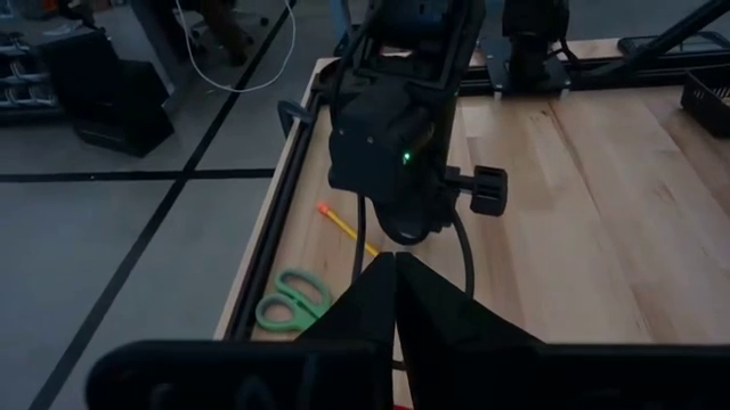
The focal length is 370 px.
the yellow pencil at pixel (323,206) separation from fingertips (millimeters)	385
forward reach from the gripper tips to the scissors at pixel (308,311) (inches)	9
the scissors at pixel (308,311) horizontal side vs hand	left
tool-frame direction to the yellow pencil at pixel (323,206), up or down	down
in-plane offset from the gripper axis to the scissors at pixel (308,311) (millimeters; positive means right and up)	-72, -176
